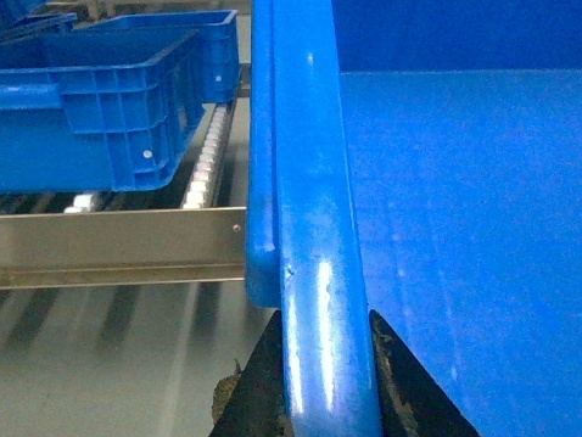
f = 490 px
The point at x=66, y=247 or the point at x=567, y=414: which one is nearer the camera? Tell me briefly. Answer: The point at x=567, y=414, it seems.
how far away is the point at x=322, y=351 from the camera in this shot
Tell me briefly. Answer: About 7.7 centimetres.
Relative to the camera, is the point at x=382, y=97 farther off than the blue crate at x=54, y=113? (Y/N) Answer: N.
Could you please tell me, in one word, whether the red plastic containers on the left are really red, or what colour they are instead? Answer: Blue
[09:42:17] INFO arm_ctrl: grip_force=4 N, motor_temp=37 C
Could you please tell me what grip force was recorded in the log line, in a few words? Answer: 4 N
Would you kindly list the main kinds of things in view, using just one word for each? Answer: Crates, gripper, frame
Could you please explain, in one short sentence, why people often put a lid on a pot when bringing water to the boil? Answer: A lid keeps the heat in, so the water boils sooner.
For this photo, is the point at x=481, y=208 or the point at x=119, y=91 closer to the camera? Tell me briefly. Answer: Looks like the point at x=481, y=208.
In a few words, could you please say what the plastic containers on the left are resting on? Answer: On a metal frame
